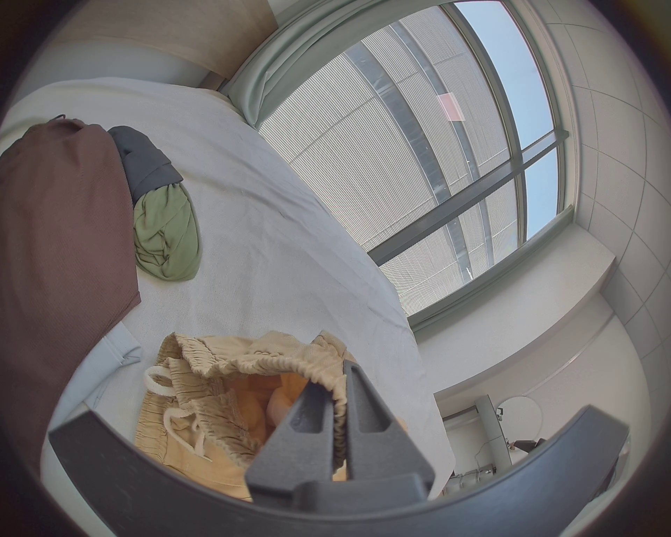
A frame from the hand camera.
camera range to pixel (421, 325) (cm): 188.2
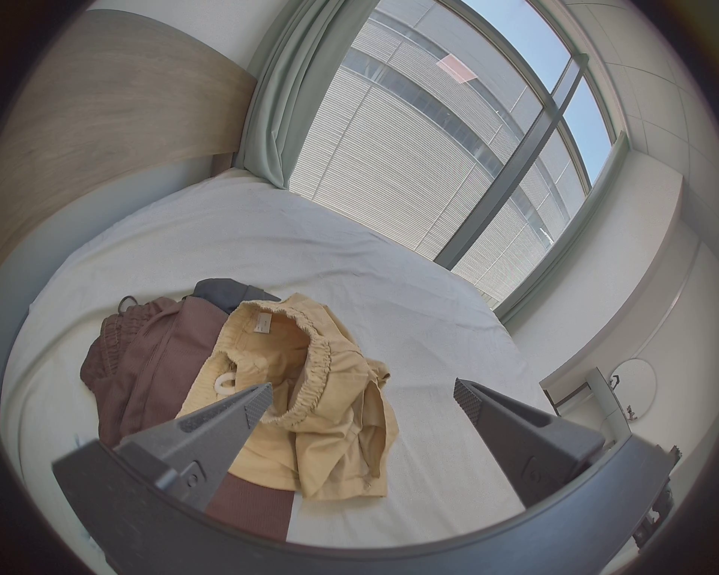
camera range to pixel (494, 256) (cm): 148.0
